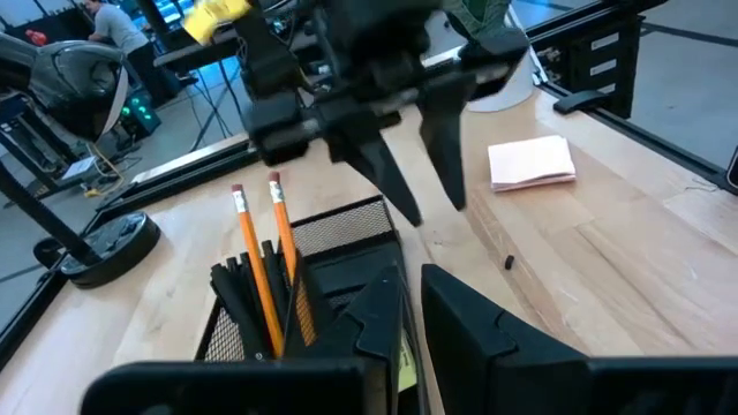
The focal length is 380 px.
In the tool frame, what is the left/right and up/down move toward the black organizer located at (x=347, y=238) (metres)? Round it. Move the gripper 0.04 m to the left and 0.10 m down.
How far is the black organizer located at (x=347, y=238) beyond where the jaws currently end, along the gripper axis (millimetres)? Approx. 250 mm.
